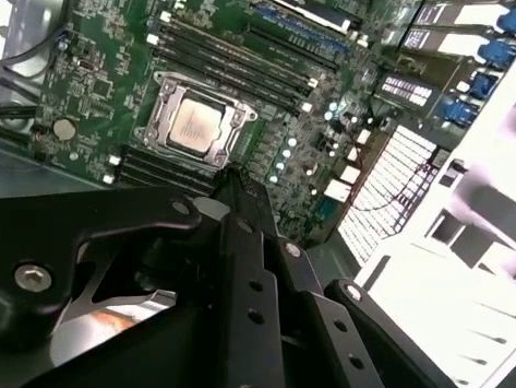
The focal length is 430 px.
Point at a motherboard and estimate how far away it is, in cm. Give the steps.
Position in the image: (194, 69)
Edge pixels: (74, 19), (371, 107)
Apparent span = sqrt((371 - 74)^2 + (107 - 19)^2) = 310 px
Real span: about 28.3 cm
Depth = focal length * real span / apparent span = 430 * 28.3 / 310 = 39.3 cm
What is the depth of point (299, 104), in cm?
39.8
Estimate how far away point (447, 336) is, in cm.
55.8
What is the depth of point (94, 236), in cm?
9.1
